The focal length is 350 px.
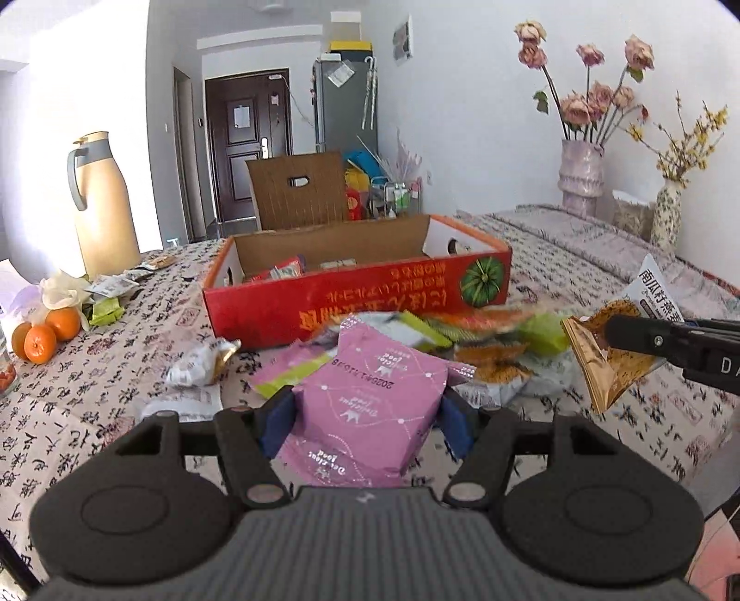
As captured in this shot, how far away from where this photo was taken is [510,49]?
3.266 feet

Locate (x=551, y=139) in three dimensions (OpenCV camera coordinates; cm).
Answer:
(63.4, -58.2, 96.8)

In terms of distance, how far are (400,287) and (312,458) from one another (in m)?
0.235

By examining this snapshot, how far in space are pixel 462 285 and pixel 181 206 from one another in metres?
3.518

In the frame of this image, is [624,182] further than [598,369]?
Yes

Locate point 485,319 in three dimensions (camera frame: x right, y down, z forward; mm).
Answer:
(93, 9, 262)

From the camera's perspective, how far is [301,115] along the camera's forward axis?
4202 millimetres

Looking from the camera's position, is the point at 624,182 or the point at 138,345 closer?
the point at 138,345

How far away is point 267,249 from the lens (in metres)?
0.515

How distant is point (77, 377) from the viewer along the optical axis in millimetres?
284

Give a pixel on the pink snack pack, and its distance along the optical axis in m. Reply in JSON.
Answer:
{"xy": [370, 407], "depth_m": 0.136}

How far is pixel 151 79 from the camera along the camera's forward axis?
6.535 feet

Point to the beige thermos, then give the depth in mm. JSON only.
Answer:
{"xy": [104, 208], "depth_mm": 524}

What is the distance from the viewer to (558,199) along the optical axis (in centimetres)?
101.6

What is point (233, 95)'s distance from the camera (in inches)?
151.26

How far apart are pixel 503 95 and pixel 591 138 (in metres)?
0.642

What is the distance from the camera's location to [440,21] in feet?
4.591

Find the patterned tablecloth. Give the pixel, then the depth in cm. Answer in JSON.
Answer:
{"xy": [93, 392], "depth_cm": 26.6}

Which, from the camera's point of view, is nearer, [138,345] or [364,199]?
[138,345]

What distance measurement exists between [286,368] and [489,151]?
145.1 centimetres

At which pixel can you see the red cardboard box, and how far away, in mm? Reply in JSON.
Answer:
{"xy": [356, 300], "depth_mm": 337}
